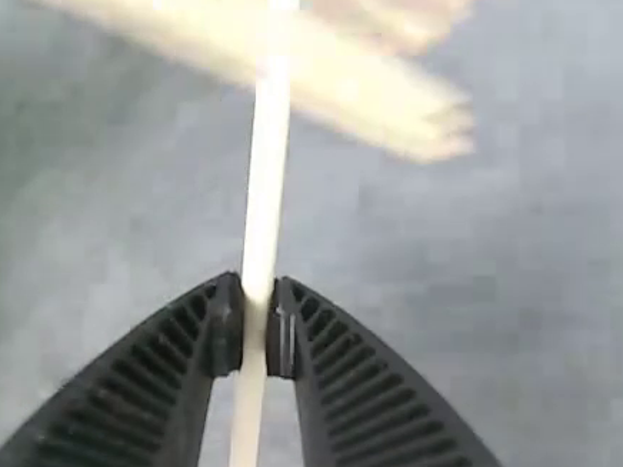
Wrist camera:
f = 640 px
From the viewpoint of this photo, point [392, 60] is 23.0 centimetres away.
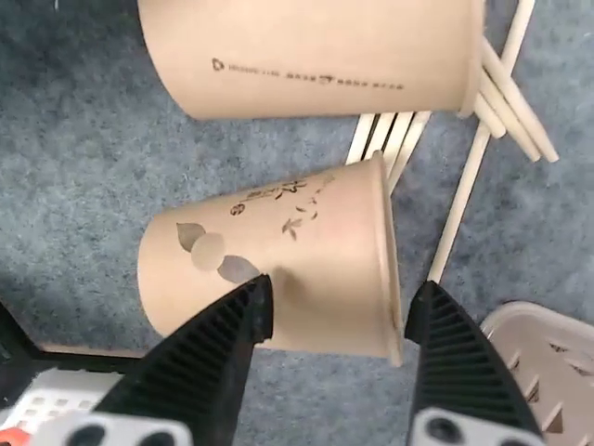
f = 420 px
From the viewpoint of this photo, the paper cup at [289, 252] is 14.3 centimetres away.
